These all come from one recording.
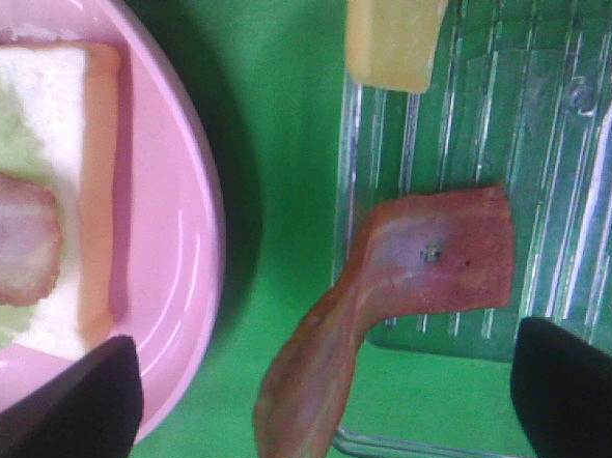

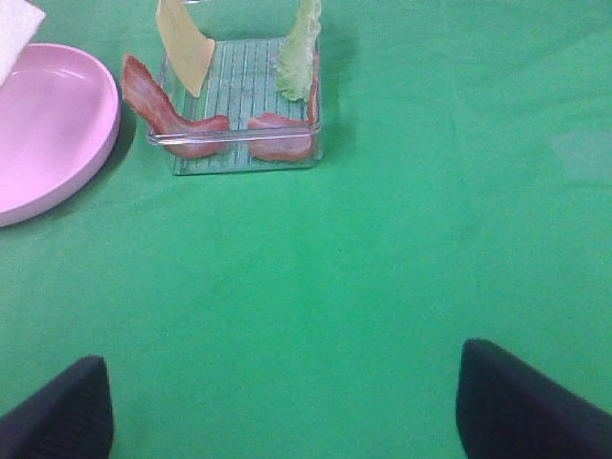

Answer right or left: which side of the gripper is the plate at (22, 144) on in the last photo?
Left.

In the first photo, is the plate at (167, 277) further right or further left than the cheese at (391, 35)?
Left.

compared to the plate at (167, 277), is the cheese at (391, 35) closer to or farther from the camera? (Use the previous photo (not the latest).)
Closer.

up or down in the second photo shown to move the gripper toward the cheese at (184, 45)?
Up.

